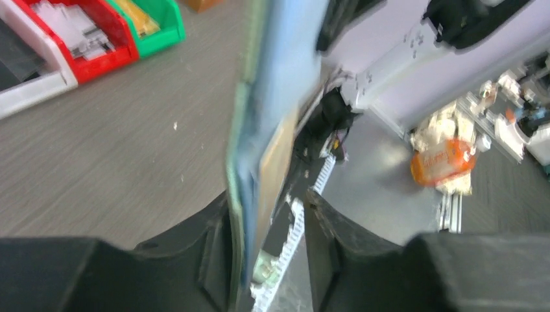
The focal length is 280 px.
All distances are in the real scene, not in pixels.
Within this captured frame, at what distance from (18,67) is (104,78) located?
117mm

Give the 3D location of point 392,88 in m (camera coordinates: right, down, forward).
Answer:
(0.365, -0.214, 0.868)

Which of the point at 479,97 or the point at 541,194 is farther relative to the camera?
the point at 541,194

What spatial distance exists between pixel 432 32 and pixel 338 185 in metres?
0.37

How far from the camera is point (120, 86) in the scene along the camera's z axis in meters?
0.51

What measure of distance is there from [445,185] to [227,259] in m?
0.92

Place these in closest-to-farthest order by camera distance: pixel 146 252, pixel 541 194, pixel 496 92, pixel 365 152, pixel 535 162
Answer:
pixel 146 252 < pixel 365 152 < pixel 496 92 < pixel 541 194 < pixel 535 162

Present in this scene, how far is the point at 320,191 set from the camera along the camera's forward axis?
640mm

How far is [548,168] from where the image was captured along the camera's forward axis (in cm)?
405.6

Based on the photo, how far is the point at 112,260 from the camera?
4.0 cm

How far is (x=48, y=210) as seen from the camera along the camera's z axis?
0.39 m

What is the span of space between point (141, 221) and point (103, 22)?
0.37 metres

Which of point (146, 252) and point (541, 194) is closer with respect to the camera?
point (146, 252)

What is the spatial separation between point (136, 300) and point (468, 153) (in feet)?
2.84

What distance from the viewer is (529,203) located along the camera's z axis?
3326mm

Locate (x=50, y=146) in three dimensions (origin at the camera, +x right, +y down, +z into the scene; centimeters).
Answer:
(-33.9, -1.7, 42.0)

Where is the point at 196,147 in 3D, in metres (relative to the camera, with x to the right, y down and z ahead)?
(-0.149, -0.020, 0.538)

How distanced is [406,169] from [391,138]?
108 mm

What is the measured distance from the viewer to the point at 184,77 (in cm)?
59.2

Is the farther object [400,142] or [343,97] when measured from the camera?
[400,142]

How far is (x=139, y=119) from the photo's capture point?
505 millimetres

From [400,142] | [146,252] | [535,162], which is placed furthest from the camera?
[535,162]

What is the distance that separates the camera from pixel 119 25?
0.49 m
